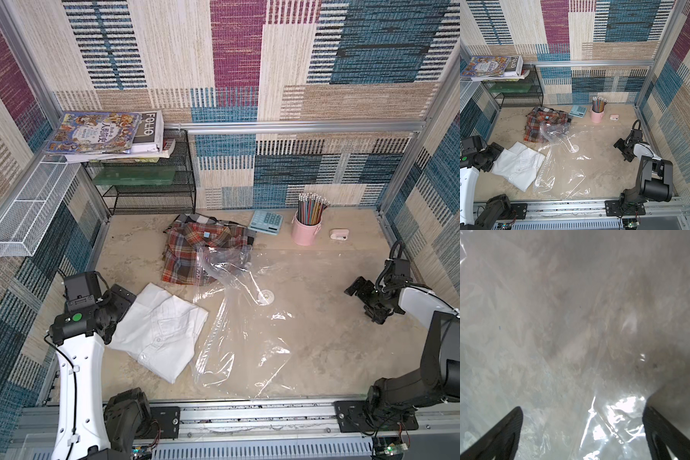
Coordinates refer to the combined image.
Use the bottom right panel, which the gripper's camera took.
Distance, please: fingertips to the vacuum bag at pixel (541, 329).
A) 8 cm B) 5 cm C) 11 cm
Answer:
A) 8 cm
